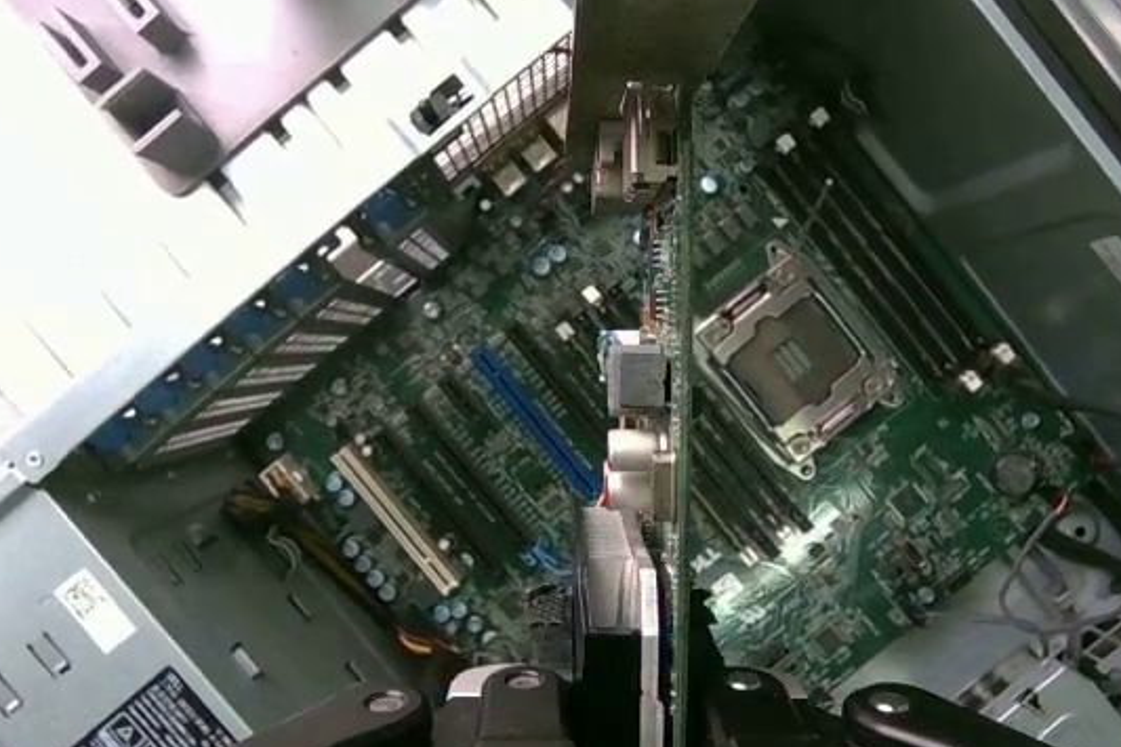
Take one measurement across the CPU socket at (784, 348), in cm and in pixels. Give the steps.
Real span ~ 8.2 cm
Edge pixels: (738, 297), (851, 422)
Span in the image = sqrt((851 - 738)**2 + (422 - 297)**2) = 169 px
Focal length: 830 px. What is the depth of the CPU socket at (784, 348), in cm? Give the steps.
Depth = focal length * real span / span in the image = 830 * 8.2 / 169 = 40.3 cm
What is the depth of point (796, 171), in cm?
39.9
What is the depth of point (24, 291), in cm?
42.1
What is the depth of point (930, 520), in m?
0.408
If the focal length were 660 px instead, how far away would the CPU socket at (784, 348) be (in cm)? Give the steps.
Depth = focal length * real span / span in the image = 660 * 8.2 / 169 = 32.0 cm
